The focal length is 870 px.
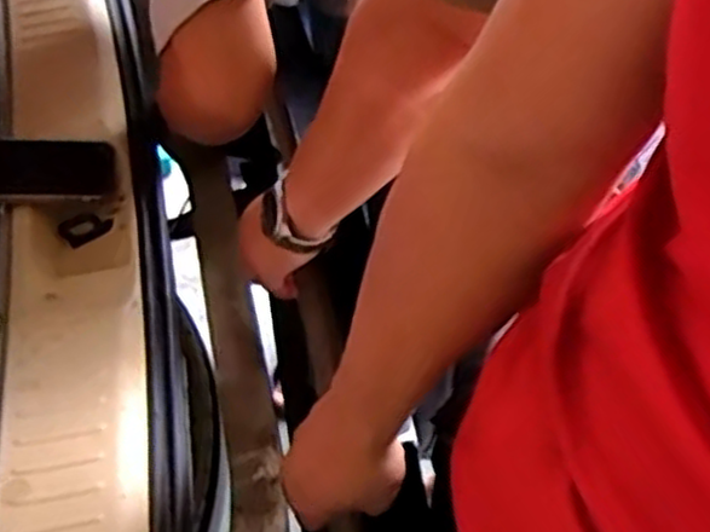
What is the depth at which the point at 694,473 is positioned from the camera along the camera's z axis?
1.002ft

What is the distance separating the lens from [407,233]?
44.5cm

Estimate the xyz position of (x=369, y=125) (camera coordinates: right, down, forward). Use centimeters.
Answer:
(0.9, -9.3, 56.1)

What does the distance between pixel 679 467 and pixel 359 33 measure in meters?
0.321

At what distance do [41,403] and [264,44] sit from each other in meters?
0.318

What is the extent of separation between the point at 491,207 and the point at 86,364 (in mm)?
395

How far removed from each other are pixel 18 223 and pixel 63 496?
260 millimetres

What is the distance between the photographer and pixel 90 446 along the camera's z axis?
0.631 metres

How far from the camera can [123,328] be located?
0.704m

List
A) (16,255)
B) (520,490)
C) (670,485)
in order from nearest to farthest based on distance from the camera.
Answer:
(670,485)
(520,490)
(16,255)

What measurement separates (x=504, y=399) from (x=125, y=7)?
71.2 centimetres

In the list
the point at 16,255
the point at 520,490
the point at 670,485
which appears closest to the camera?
the point at 670,485

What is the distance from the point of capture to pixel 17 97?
0.833 m

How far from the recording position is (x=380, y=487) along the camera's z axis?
0.591m

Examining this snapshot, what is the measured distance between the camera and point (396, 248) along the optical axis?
0.457 metres

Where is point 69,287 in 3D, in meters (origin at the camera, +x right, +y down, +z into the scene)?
(-0.243, 0.017, 0.730)

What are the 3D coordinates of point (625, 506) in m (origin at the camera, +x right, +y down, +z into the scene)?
(0.099, 0.087, 0.329)

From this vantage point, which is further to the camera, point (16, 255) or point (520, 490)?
point (16, 255)

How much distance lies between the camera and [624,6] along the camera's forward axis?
0.997 feet

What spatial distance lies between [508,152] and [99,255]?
0.486m

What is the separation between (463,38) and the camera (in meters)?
0.515
